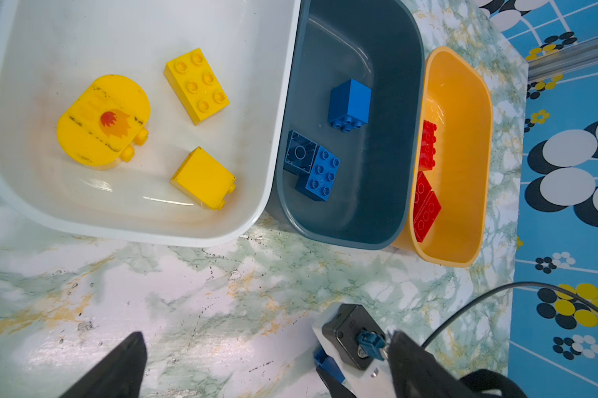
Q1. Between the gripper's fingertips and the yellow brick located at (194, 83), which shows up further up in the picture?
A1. The yellow brick located at (194, 83)

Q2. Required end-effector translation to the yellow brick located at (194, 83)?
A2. Left: 55 mm / up: 71 mm / forward: 167 mm

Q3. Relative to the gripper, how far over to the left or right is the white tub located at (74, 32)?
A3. Left: 138 mm

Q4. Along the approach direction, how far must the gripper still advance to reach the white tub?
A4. 161 mm

